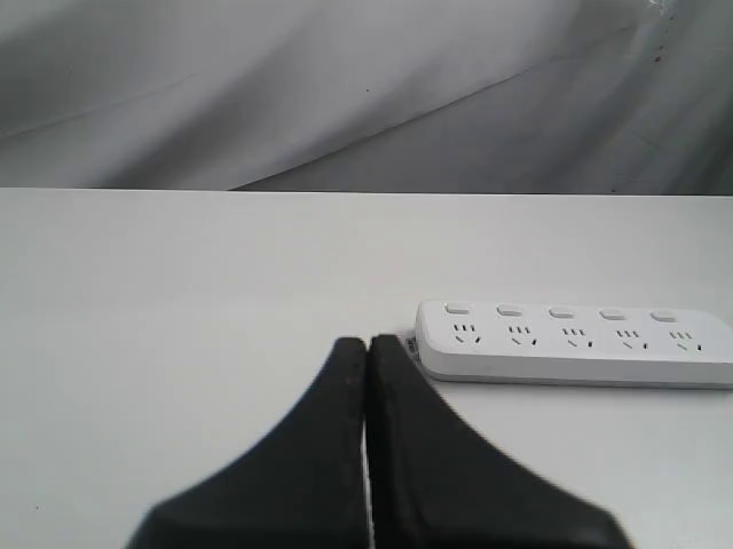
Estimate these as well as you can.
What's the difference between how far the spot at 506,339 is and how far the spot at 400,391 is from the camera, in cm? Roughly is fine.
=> 30 cm.
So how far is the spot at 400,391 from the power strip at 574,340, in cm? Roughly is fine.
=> 34 cm.
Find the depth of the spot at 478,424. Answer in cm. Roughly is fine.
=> 36 cm.
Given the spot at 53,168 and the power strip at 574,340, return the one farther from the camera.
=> The spot at 53,168.
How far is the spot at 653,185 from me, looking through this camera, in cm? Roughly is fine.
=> 114 cm.
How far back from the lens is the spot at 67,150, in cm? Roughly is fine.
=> 86 cm.
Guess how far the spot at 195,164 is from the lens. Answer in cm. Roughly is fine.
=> 91 cm.
